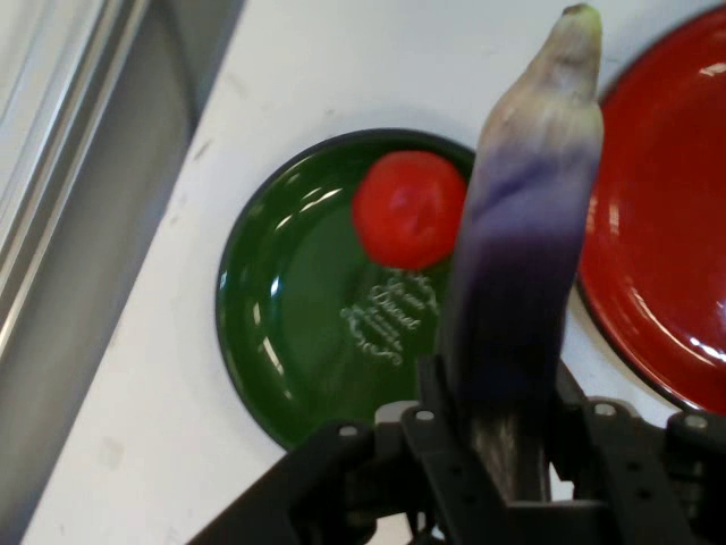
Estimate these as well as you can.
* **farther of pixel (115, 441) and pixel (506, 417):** pixel (115, 441)
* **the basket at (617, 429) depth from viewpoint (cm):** Not in the image.
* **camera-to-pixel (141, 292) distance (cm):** 50
